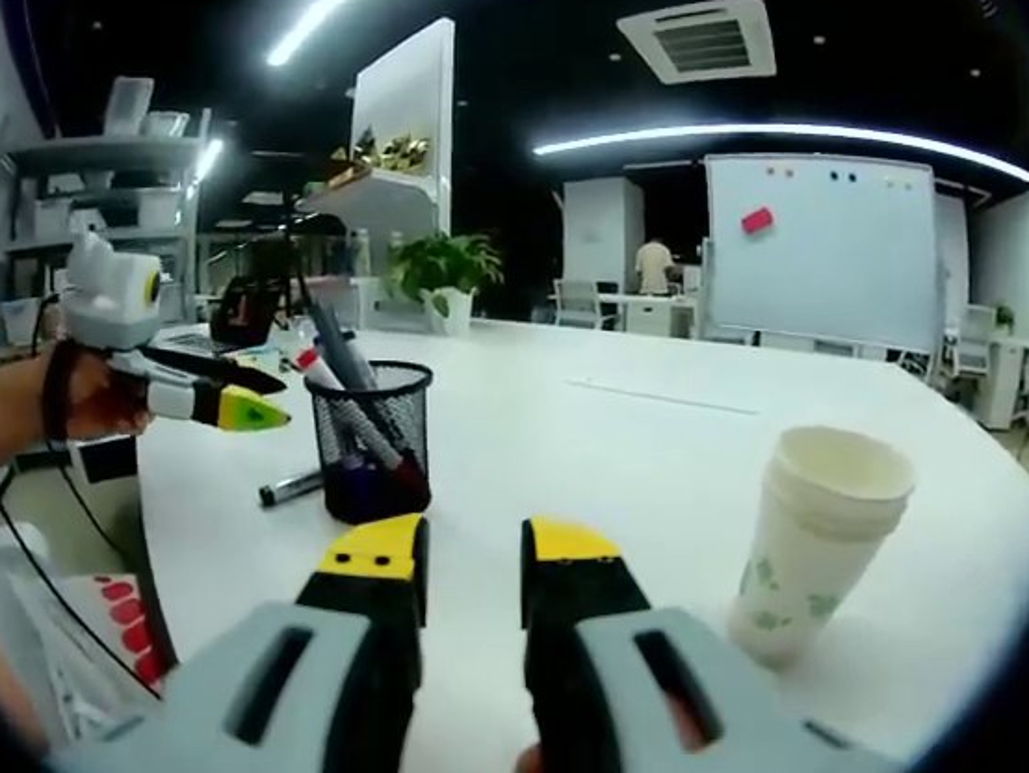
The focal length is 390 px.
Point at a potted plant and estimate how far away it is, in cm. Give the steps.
Position in the image: (439, 270)
Edges: (396, 285), (485, 285)
Apparent size = 485 − 396 = 89 px
Real size ≈ 27.1 cm
Depth = focal length × real size ÷ apparent size = 390 × 27.1 ÷ 89 = 118.8 cm
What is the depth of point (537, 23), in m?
2.130
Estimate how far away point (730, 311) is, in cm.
110.5
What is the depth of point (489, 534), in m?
0.231
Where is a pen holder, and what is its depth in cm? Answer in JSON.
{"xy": [372, 432], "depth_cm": 22.7}
